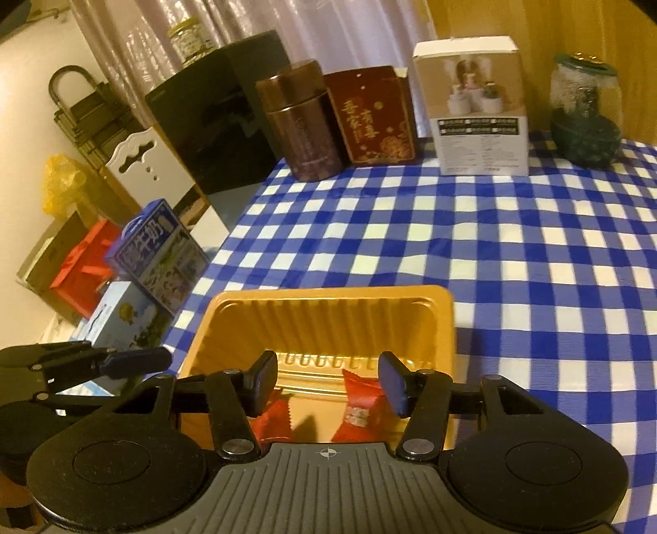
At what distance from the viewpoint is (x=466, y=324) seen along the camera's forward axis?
25.5cm

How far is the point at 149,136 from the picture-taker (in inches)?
43.09

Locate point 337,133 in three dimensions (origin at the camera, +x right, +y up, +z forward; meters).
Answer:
(0.017, 0.245, 0.458)

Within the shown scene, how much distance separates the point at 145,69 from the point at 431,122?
1846 millimetres

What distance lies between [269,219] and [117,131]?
1924 mm

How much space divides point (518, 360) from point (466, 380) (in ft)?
0.161

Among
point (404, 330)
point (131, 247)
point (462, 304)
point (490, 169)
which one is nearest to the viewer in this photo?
point (404, 330)

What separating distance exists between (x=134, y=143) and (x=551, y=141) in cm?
142.6

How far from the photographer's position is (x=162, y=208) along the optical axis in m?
0.748

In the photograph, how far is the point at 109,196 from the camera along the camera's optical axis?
1484 mm

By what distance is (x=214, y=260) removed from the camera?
0.438 meters

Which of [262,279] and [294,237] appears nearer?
[262,279]

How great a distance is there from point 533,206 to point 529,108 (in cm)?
22.7

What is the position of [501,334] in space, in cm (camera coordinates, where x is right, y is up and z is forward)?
(15.2, -4.4, 23.5)

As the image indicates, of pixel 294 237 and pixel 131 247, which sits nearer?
pixel 294 237

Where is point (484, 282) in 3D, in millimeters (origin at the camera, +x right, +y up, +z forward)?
(155, 2, 274)

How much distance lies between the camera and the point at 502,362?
21.9cm

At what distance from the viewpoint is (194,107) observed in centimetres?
62.8

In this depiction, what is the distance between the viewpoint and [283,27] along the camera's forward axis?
100.9 cm

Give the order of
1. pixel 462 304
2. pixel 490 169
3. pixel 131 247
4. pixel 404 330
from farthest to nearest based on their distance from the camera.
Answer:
pixel 131 247 > pixel 490 169 > pixel 462 304 > pixel 404 330

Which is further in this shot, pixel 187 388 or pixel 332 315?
pixel 332 315

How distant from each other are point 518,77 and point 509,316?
0.278 m

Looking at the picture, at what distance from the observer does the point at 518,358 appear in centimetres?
21.5
